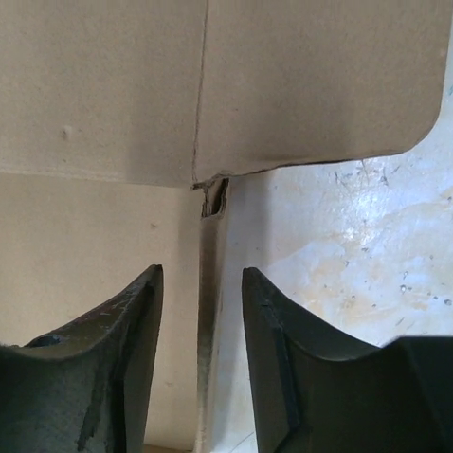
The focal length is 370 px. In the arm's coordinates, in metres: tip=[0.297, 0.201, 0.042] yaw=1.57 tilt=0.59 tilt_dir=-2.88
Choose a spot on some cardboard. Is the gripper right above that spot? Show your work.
Cardboard: pixel (169, 92)
Going straight down, the gripper lands at: (208, 258)
Error right in the image ≈ -0.016 m
Error up in the image ≈ 0.072 m
Image right, in the arm's axes = (cos(yaw), sin(yaw)) = (cos(1.57), sin(1.57)) = (0.001, 1.000)
Image up, in the arm's axes = (-sin(yaw), cos(yaw)) = (-1.000, 0.001)
Move = error right · image right + error up · image up = -0.016 · (0.001, 1.000) + 0.072 · (-1.000, 0.001) = (-0.072, -0.016) m
Target = tip + move = (0.297, 0.201) + (-0.072, -0.016) = (0.225, 0.185) m
Length of the move = √((-0.072)² + (-0.016)²) = 0.074 m
Lined up (within 0.02 m)? 0.074 ≥ 0.02, so no
